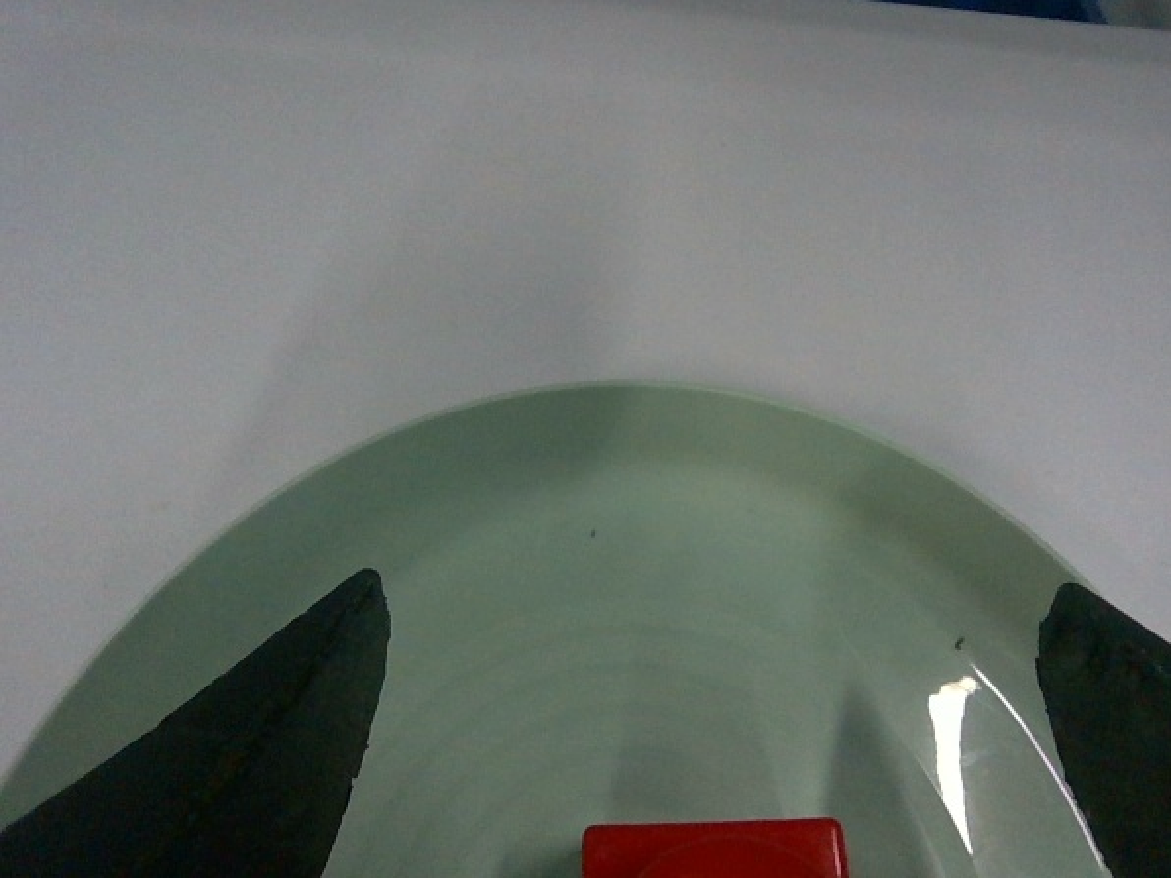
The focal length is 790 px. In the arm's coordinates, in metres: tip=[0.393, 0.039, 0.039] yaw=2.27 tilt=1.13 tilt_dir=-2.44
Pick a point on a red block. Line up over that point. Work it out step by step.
Red block: at (761, 847)
Spot straight below the gripper: (690, 687)
Gap right in the picture ≈ 0.008 m
Gap up in the picture ≈ -0.026 m
Picture right, in the arm's axes = (cos(yaw), sin(yaw)) = (cos(2.27), sin(2.27)) = (-0.644, 0.765)
Picture up, in the arm's axes = (-sin(yaw), cos(yaw)) = (-0.765, -0.644)
Move = gap right · picture right + gap up · picture up = 0.008 · (-0.644, 0.765) + (-0.026) · (-0.765, -0.644) = (0.015, 0.023) m
Goal = tip + move = (0.393, 0.039) + (0.015, 0.023) = (0.408, 0.062) m
Length of the move = √(0.015² + 0.023²) = 0.027 m
Lined up before moving (within 0.02 m)? 0.027 ≥ 0.02, so no
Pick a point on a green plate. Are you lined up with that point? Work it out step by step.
Green plate: at (678, 602)
Spot straight below the gripper: (690, 687)
Gap right in the picture ≈ -0.002 m
Gap up in the picture ≈ 0.015 m
Picture right, in the arm's axes = (cos(yaw), sin(yaw)) = (cos(2.27), sin(2.27)) = (-0.644, 0.765)
Picture up, in the arm's axes = (-sin(yaw), cos(yaw)) = (-0.765, -0.644)
Move = gap right · picture right + gap up · picture up = -0.002 · (-0.644, 0.765) + 0.015 · (-0.765, -0.644) = (-0.010, -0.011) m
Goal = tip + move = (0.393, 0.039) + (-0.010, -0.011) = (0.383, 0.028) m
Length of the move = √((-0.010)² + (-0.011)²) = 0.015 m
Lined up (within 0.02 m)? 0.015 < 0.02, so yes
